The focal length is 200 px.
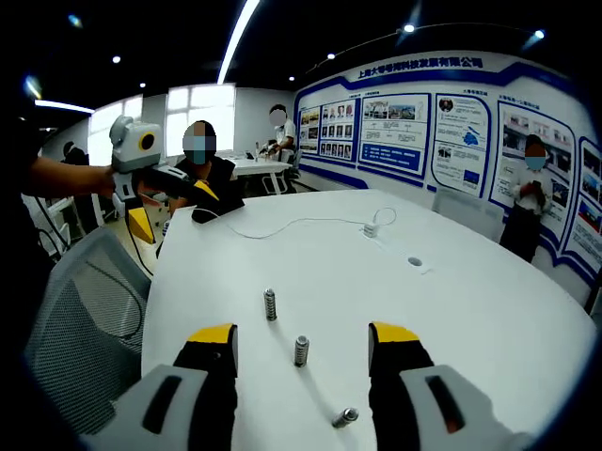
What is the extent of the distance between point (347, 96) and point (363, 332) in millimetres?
3416

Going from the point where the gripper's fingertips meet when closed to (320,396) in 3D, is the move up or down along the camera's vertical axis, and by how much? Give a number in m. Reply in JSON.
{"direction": "down", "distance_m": 0.129}

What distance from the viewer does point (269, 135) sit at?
14.013ft

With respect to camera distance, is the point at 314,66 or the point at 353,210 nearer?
the point at 353,210

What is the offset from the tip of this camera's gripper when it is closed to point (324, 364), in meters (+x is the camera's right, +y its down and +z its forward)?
(0.023, 0.109, 0.091)

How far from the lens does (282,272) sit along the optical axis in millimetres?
397

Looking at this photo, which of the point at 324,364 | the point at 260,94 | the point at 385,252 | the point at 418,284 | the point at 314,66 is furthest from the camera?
the point at 260,94

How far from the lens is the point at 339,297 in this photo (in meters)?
0.339

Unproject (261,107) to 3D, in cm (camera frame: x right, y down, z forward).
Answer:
(-101.7, -294.8, 392.1)

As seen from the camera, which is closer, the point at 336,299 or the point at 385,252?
the point at 336,299

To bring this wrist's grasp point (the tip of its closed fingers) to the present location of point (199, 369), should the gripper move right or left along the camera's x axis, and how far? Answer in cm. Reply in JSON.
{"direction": "left", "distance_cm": 4.7}

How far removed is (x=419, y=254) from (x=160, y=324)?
614 mm

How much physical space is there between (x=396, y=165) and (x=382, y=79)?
1.278m

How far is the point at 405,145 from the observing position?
79.49 inches

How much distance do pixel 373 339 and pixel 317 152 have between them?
4.078m

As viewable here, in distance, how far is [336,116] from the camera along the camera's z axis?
3.011 metres

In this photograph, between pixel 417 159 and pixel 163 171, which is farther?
pixel 417 159

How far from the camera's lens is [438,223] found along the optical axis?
73.4 centimetres

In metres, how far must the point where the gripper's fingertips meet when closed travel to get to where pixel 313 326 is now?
0.171

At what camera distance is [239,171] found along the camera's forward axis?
81.88 inches

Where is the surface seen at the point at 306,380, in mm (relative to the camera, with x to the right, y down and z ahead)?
(2, 180, 194)

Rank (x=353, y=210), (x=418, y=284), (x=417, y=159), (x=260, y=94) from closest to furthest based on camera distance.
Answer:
(x=418, y=284) → (x=353, y=210) → (x=417, y=159) → (x=260, y=94)

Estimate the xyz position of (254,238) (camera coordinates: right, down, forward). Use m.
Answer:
(-0.136, 0.014, 0.531)

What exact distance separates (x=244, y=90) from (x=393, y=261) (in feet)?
16.004

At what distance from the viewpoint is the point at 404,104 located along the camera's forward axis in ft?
5.977

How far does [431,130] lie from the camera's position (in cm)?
164.8

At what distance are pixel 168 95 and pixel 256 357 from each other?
5157 millimetres
